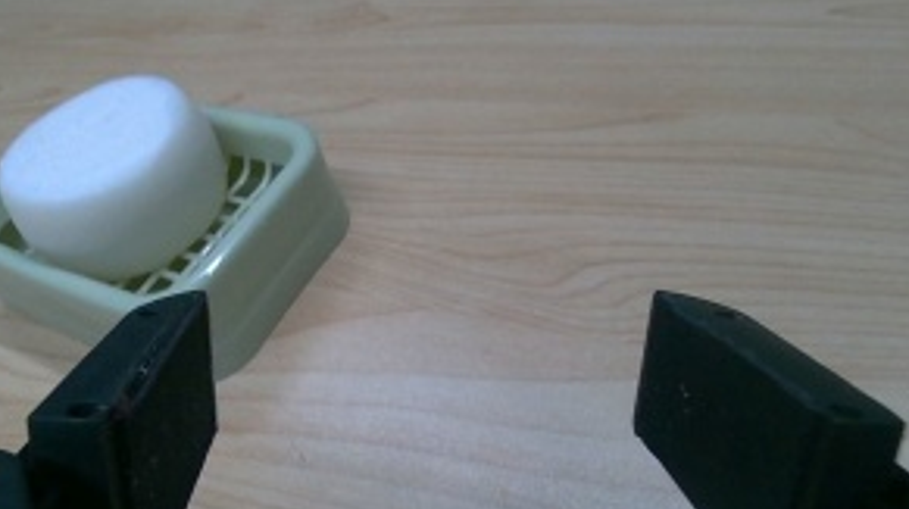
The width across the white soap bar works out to sixty-three millimetres.
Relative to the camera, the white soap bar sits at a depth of one hundred ninety-one millimetres.
